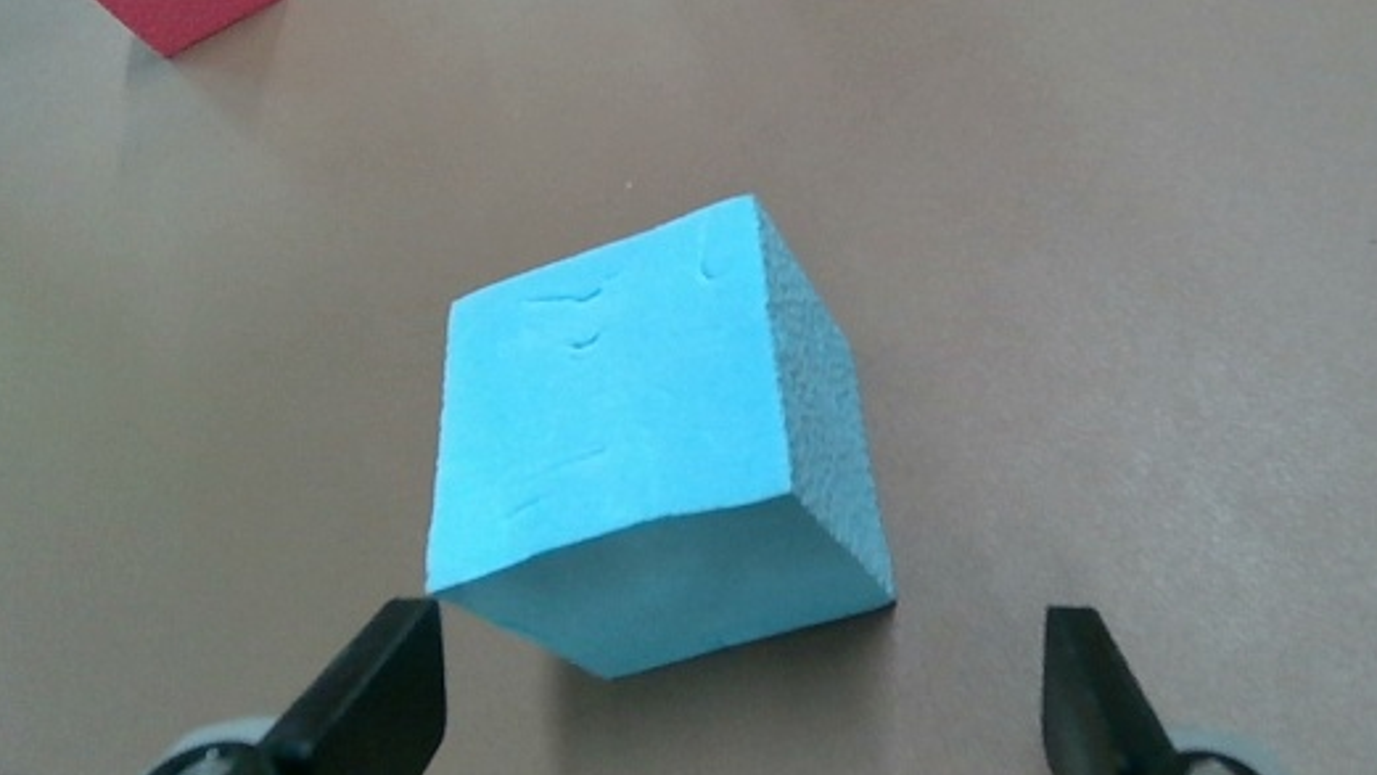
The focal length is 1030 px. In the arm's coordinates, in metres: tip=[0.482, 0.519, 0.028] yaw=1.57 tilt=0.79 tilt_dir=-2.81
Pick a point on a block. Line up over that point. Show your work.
Block: at (656, 440)
Spot straight below the gripper: (827, 680)
Error right in the picture ≈ -0.009 m
Error up in the picture ≈ 0.025 m
Picture right, in the arm's axes = (cos(yaw), sin(yaw)) = (cos(1.57), sin(1.57)) = (0.001, 1.000)
Picture up, in the arm's axes = (-sin(yaw), cos(yaw)) = (-1.000, 0.001)
Move = error right × picture right + error up × picture up = -0.009 × (0.001, 1.000) + 0.025 × (-1.000, 0.001) = (-0.025, -0.009) m
New position = tip + move = (0.482, 0.519) + (-0.025, -0.009) = (0.457, 0.510) m
Distance to move = √((-0.025)² + (-0.009)²) = 0.027 m
Lined up already (within 0.02 m)? 0.027 ≥ 0.02, so no
